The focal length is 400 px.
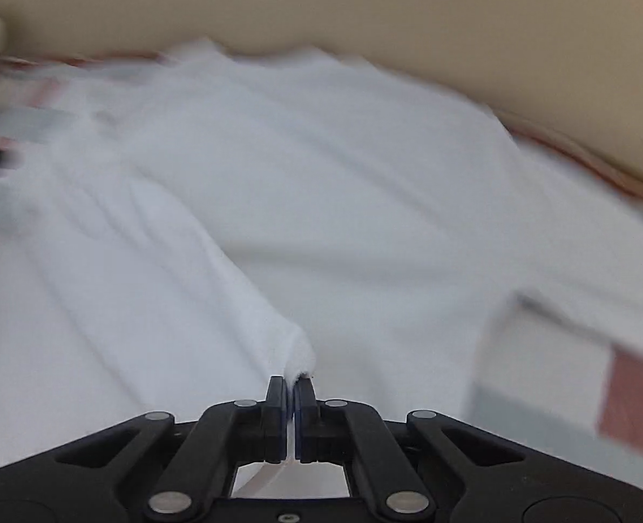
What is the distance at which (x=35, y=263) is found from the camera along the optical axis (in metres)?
0.316

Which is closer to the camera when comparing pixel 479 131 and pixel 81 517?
pixel 81 517

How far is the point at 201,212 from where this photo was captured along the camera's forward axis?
0.307m

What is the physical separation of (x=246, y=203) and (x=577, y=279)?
261mm

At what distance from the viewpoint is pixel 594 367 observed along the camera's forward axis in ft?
0.744

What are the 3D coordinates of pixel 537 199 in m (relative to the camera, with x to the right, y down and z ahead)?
(0.171, -0.051, 0.279)

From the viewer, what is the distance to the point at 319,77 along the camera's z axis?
35.7cm

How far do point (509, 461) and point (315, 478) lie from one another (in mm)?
155

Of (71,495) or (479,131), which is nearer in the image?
(71,495)

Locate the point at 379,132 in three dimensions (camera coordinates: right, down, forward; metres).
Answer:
(0.050, -0.109, 0.321)

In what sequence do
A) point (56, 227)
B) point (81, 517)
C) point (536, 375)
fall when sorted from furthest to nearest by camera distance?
point (56, 227), point (536, 375), point (81, 517)

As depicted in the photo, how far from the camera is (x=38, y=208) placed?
346mm

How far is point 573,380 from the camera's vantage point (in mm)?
225

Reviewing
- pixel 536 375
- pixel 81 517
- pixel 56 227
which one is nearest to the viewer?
pixel 81 517

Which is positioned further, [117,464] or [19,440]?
[19,440]

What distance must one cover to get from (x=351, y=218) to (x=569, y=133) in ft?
0.800

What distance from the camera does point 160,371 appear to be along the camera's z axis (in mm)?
234

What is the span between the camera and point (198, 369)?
9.14 inches

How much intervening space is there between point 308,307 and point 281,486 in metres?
0.117

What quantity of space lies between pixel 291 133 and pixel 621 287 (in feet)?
0.986

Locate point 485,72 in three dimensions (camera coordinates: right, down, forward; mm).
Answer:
(155, -177, 319)

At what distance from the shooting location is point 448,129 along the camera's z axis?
313 millimetres

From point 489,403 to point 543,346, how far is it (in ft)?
0.188
